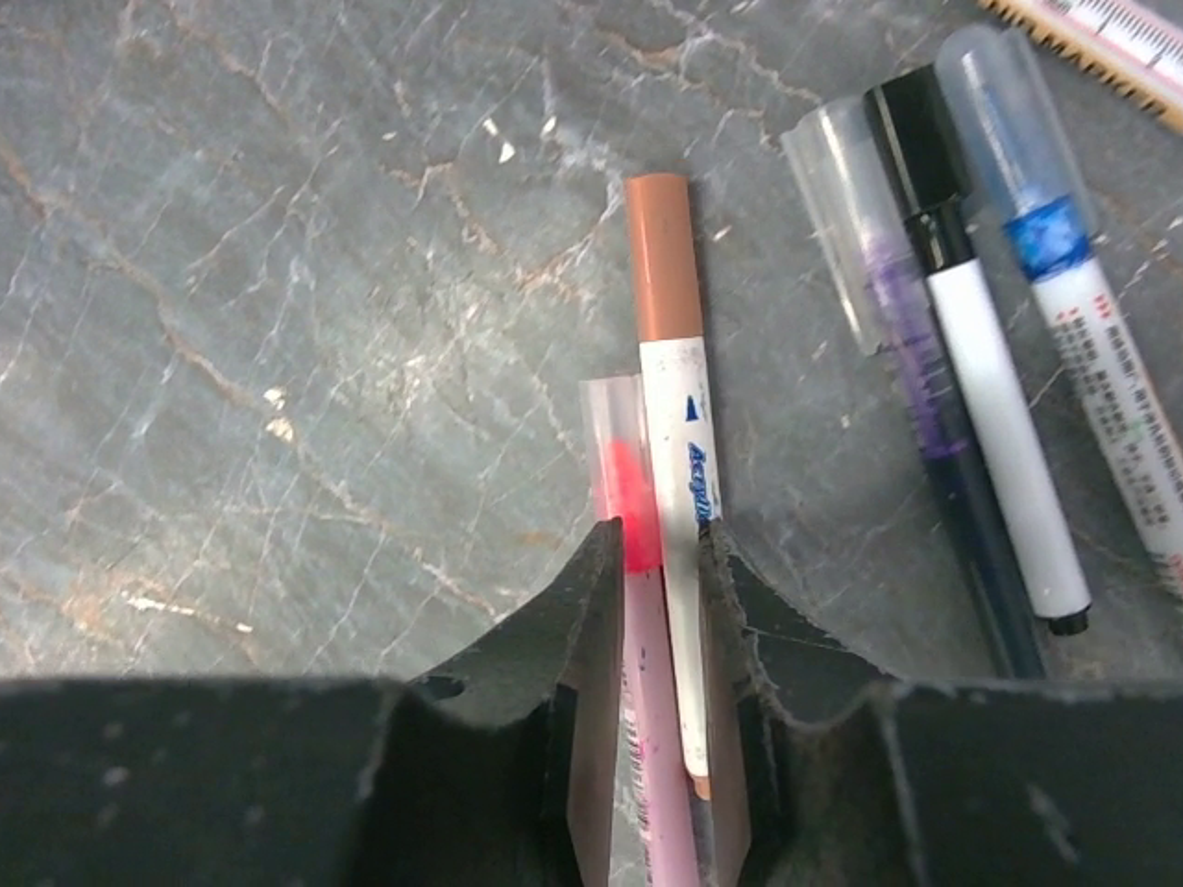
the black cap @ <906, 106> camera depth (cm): 13.6
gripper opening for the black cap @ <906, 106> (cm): 1.2
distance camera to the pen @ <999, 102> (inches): 5.3
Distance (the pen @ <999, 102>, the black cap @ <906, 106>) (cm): 1.6
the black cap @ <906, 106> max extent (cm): 2.3
